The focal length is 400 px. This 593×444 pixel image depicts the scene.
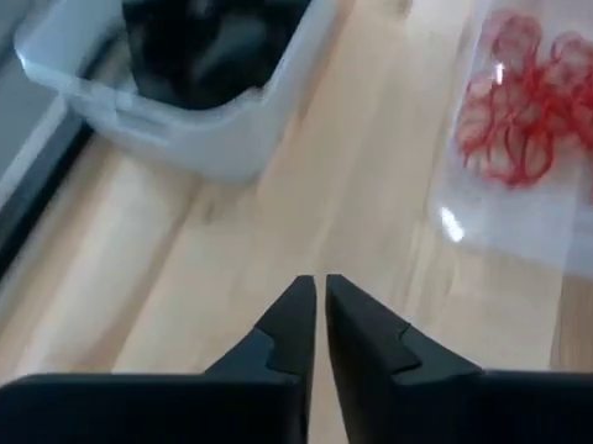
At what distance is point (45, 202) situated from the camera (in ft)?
0.87

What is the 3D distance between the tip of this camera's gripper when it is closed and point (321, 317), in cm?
11.9

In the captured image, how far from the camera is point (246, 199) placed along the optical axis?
26.1 centimetres

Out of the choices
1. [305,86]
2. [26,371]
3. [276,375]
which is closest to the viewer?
[276,375]

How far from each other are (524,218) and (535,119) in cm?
7.1

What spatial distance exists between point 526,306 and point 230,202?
0.18m

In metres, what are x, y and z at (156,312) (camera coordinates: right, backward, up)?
(-0.084, -0.237, -0.054)

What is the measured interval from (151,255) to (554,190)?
0.25m

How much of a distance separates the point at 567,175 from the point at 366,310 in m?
0.23

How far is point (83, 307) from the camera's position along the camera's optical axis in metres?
0.24

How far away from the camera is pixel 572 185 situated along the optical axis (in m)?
0.25

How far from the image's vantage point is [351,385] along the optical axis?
78 millimetres

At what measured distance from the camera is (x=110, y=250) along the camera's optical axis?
0.25 metres

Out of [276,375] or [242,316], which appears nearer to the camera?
[276,375]

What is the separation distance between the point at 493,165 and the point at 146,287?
0.23m

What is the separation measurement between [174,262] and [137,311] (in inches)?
1.43

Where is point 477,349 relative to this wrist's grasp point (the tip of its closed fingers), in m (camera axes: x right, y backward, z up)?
(0.090, -0.107, -0.049)

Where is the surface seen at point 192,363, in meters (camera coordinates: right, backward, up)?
(-0.059, -0.225, -0.080)

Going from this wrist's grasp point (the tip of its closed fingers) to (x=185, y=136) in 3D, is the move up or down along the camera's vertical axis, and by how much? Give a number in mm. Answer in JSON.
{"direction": "up", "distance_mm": 64}

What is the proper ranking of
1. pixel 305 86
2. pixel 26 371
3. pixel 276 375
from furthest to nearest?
pixel 305 86 → pixel 26 371 → pixel 276 375

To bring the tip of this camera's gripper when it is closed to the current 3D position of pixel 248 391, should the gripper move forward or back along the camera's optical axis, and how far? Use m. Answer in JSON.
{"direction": "back", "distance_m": 0.075}

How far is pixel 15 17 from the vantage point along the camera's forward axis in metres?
1.62

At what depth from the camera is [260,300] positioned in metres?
0.24

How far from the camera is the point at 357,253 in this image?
0.24 metres

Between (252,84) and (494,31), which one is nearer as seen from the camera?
(252,84)

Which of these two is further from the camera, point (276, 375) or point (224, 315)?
point (224, 315)

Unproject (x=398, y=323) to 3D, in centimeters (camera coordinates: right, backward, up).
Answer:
(1.9, -7.6, -1.9)
